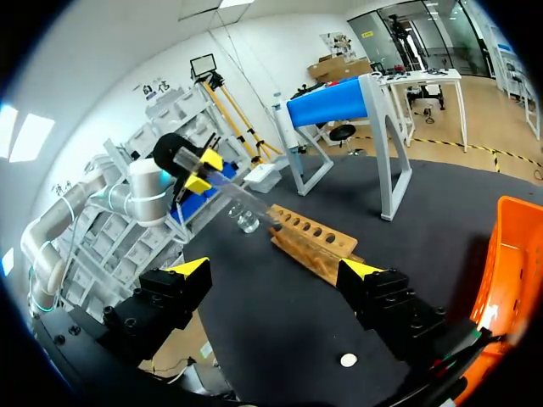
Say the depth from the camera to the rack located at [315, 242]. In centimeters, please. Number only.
28.7

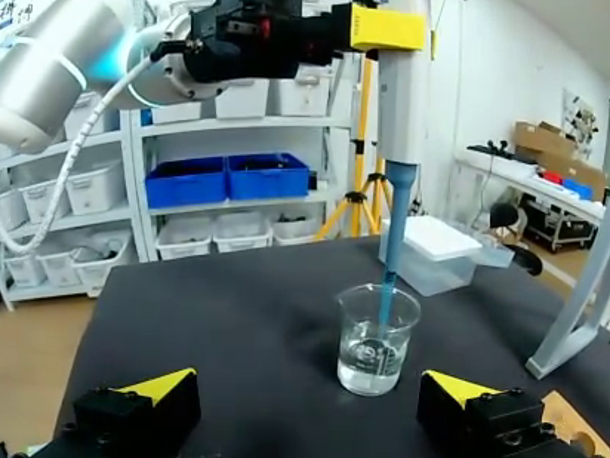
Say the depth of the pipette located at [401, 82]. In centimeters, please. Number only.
15.9

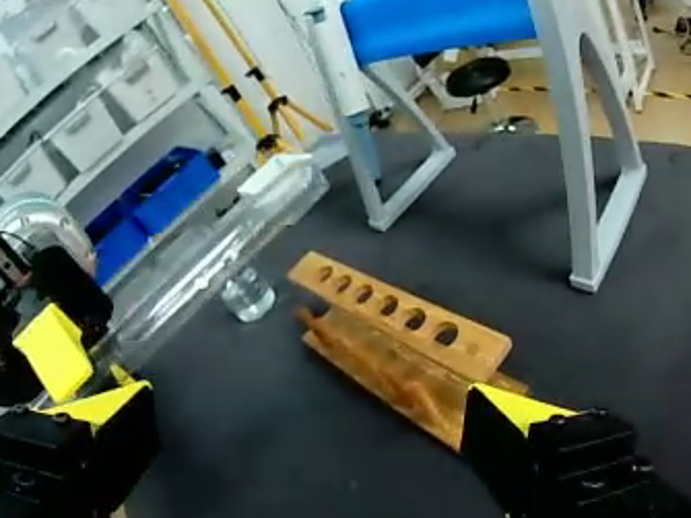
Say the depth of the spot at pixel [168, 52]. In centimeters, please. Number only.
197.0

